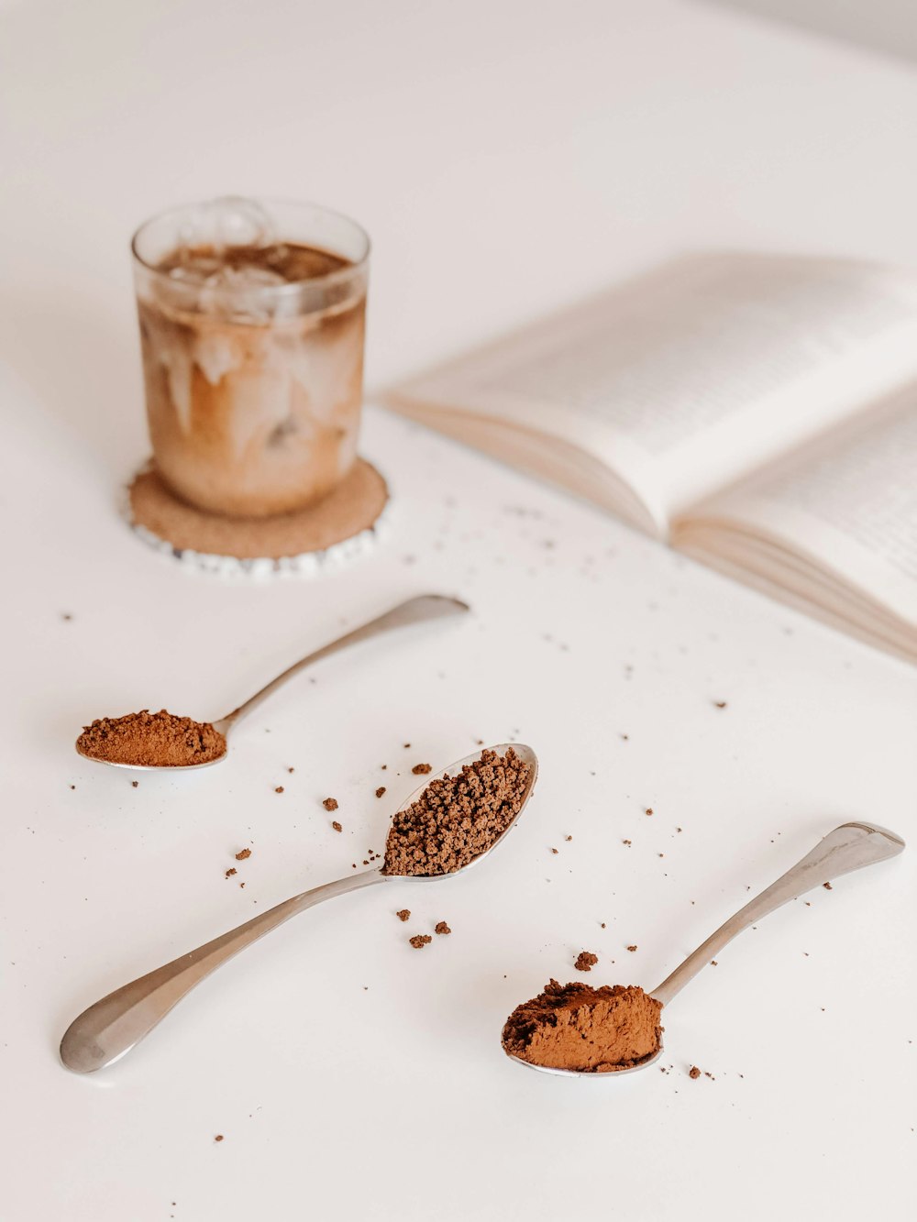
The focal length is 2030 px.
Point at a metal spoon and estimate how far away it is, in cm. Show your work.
Position in the image: (200, 963)
Edges: (60, 1055), (537, 762)
Apparent size = sqrt((537 - 60)^2 + (1055 - 762)^2) = 560 px
Actual size ≈ 14.0 cm
Distance from the camera = focal length * actual size / apparent size = 2030 * 14.0 / 560 = 50.8 cm
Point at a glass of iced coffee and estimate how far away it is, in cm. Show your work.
Position in the image: (252, 352)
Edges: (248, 201), (257, 516)
Apparent size = sqrt((257 - 248)^2 + (516 - 201)^2) = 315 px
Actual size ≈ 10.0 cm
Distance from the camera = focal length * actual size / apparent size = 2030 * 10.0 / 315 = 64.4 cm
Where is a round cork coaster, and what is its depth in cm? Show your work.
Position in the image: (262, 536)
Edges: (135, 529), (380, 524)
Apparent size = sqrt((380 - 135)^2 + (529 - 524)^2) = 245 px
Actual size ≈ 8.1 cm
Distance from the camera = focal length * actual size / apparent size = 2030 * 8.1 / 245 = 67.1 cm
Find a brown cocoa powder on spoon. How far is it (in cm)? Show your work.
Position in the image: (585, 1028)
Edges: (502, 1031), (658, 1024)
Apparent size = sqrt((658 - 502)^2 + (1031 - 1024)^2) = 156 px
Actual size ≈ 3.9 cm
Distance from the camera = focal length * actual size / apparent size = 2030 * 3.9 / 156 = 50.8 cm
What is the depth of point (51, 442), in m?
0.721
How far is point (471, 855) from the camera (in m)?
0.558
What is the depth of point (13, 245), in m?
0.848
